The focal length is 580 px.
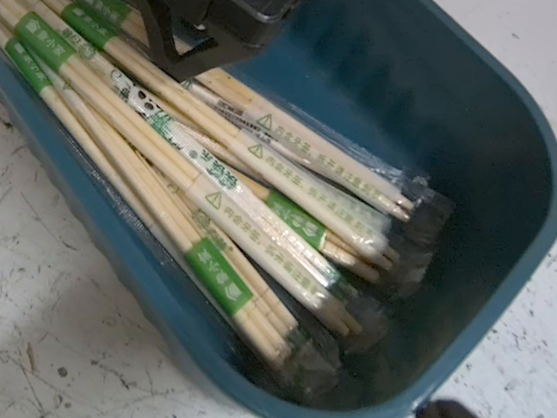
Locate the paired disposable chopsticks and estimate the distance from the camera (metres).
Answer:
(171, 161), 0.248 metres

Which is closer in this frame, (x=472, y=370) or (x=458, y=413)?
(x=458, y=413)

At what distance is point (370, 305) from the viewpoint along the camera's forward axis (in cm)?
25.8

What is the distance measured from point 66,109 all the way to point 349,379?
0.152 metres

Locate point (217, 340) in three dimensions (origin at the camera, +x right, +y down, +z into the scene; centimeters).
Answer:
(-2.6, 4.6, 23.5)

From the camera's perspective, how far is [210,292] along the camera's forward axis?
0.779 ft

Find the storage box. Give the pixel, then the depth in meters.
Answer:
(475, 126), 0.264 meters

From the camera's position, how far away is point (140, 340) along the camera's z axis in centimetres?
22.4

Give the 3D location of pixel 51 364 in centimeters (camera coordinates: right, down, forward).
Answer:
(-8.3, 5.3, 21.0)

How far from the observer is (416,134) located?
28.9 centimetres

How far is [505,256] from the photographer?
0.745 ft

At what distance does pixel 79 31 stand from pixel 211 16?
4.51 inches

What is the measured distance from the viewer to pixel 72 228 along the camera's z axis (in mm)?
229

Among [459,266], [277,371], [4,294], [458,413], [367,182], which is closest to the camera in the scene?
[458,413]

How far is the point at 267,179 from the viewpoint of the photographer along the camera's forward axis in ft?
0.876

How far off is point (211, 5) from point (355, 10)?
0.391 ft

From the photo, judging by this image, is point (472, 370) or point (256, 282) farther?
point (472, 370)

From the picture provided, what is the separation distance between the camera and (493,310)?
0.203m

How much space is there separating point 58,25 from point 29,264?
107mm
